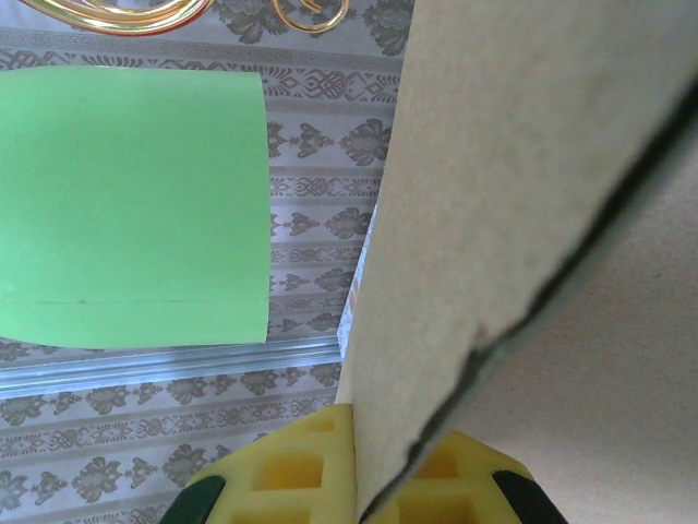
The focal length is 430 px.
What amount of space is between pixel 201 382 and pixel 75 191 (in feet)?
2.606

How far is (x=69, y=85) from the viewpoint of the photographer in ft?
0.323

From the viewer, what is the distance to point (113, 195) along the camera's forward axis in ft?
0.296

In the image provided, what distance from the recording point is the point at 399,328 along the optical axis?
0.066 meters

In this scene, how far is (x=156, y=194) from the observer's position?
0.302 ft

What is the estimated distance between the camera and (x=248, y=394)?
81.2cm

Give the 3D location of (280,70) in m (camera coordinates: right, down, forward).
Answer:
(-0.069, -0.186, 0.412)

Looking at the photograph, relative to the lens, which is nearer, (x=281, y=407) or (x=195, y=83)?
(x=195, y=83)

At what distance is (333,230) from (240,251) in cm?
52.1

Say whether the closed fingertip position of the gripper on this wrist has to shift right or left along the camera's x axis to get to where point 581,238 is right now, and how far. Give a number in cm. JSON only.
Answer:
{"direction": "right", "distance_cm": 1.8}

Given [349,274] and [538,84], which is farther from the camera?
[349,274]

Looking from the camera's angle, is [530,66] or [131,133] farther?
[131,133]

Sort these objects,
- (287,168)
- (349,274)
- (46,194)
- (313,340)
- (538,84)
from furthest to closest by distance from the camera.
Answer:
(313,340) > (349,274) > (287,168) > (46,194) > (538,84)

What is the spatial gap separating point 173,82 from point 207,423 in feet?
2.542

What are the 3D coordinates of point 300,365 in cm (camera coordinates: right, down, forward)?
(-10.5, 21.0, 86.4)

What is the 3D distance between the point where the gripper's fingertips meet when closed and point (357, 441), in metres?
0.021

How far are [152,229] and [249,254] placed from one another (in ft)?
0.070

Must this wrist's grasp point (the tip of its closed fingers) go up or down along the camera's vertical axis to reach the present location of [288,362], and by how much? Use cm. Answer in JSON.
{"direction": "down", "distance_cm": 16.7}

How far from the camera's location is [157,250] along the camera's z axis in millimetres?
93

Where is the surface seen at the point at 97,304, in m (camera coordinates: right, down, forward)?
(-0.057, 0.010, 0.095)

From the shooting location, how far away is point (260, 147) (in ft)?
0.324

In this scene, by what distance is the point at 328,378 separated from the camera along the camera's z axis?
0.861m

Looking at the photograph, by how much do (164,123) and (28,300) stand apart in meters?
0.049

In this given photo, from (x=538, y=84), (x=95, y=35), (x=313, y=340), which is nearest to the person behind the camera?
(x=538, y=84)

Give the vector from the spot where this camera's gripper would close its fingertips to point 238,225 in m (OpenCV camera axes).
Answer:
(-0.027, -0.044, 0.003)

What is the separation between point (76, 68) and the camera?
0.345 ft

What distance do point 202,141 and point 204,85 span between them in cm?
2.0
